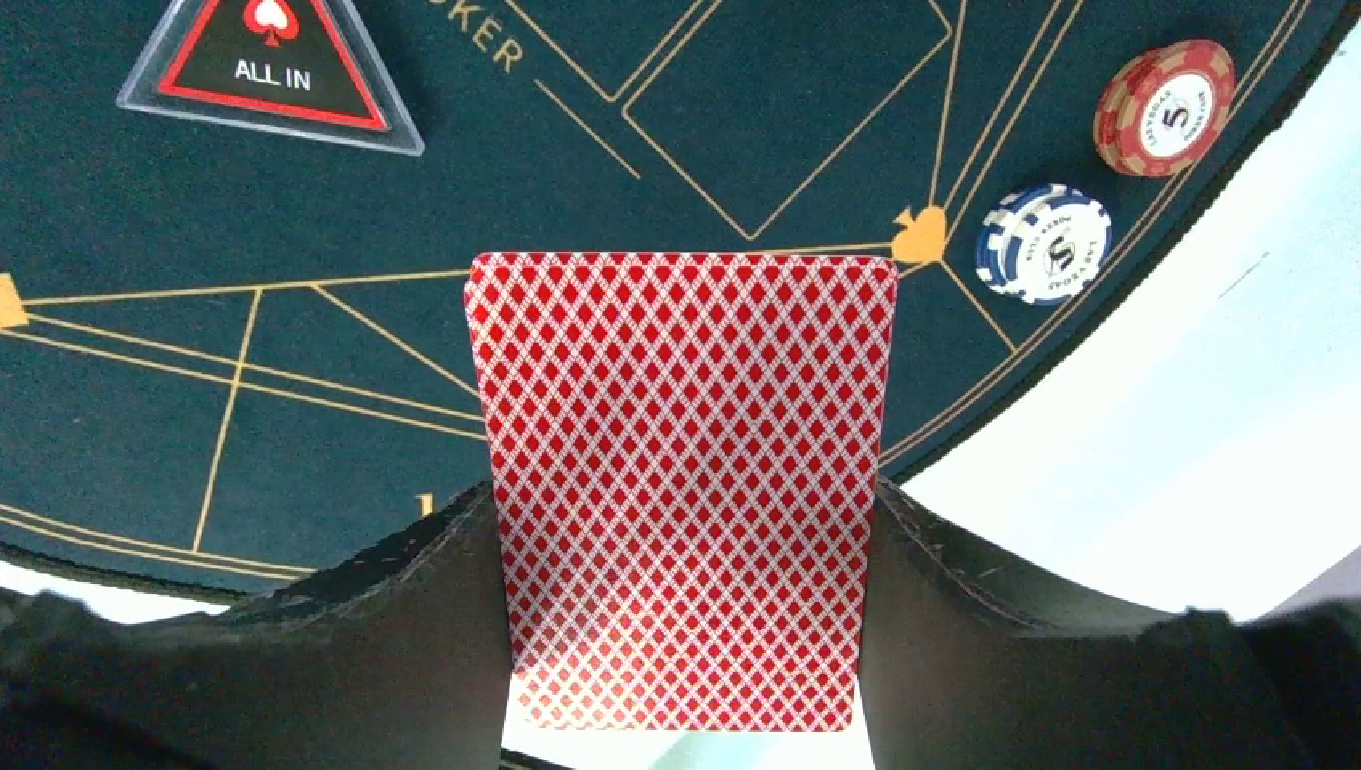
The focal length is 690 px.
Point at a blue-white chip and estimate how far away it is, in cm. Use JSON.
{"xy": [1045, 244], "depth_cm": 24.1}
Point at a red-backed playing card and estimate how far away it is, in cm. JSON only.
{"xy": [681, 403], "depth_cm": 10.7}
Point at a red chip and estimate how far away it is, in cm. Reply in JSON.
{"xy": [1162, 108], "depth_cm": 22.5}
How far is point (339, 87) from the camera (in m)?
0.179
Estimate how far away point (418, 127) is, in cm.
19.5
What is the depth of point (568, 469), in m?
0.111
